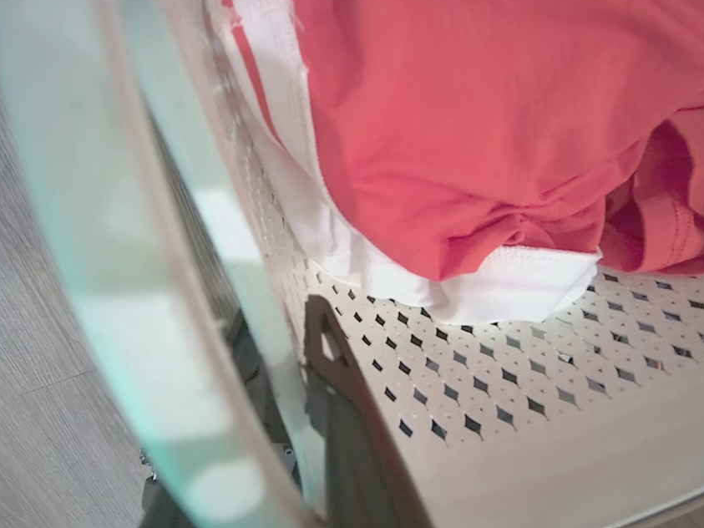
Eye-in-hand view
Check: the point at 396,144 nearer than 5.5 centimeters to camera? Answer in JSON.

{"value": false}

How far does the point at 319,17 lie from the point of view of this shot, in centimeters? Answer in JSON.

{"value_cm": 11.3}

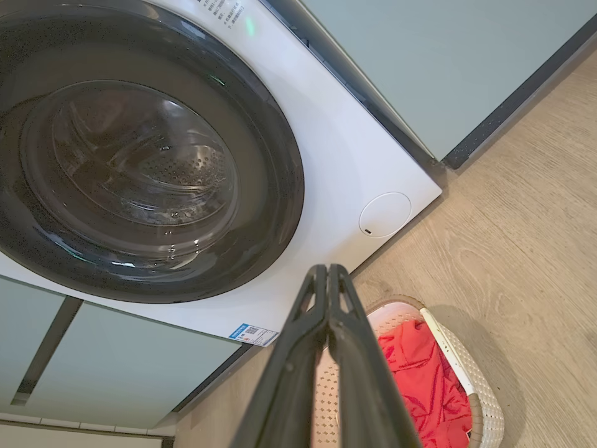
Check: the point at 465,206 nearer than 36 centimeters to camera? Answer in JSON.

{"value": false}

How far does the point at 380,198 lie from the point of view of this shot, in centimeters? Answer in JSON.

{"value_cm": 59.0}

